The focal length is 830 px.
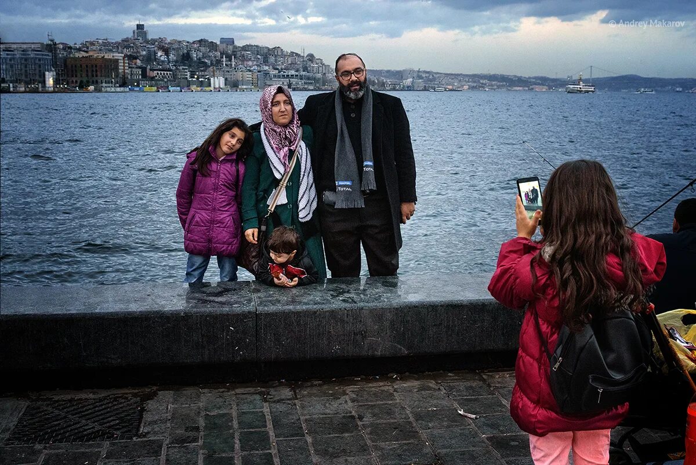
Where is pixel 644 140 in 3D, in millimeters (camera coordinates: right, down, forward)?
(21933, -6818, 61688)

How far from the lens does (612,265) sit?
2877 millimetres

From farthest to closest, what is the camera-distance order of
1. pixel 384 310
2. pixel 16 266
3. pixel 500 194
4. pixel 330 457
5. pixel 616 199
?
pixel 500 194 → pixel 16 266 → pixel 384 310 → pixel 330 457 → pixel 616 199

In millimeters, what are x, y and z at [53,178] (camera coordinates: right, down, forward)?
(-13410, -2452, 37938)

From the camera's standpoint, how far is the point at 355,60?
5488 millimetres

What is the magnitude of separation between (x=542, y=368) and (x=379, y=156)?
2.78m

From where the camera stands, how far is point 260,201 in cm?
548

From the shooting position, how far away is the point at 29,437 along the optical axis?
13.4ft

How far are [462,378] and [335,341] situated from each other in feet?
2.74

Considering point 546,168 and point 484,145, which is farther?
point 484,145

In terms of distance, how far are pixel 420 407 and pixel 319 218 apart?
5.36 feet

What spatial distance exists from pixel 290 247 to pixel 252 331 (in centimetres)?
63

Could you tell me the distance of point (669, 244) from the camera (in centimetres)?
414

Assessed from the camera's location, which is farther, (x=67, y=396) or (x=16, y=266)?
(x=16, y=266)

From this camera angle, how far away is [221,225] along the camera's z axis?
5.47 meters

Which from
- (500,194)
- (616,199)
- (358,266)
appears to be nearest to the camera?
(616,199)

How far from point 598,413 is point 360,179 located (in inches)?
111

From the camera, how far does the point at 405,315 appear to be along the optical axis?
4.93 m

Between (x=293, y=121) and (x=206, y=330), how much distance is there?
5.09 feet

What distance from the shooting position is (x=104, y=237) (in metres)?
22.9

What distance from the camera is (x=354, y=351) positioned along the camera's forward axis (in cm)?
491

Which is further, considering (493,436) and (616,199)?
(493,436)

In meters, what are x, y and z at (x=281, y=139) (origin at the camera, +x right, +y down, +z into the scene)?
(-0.44, -0.61, 5.44)
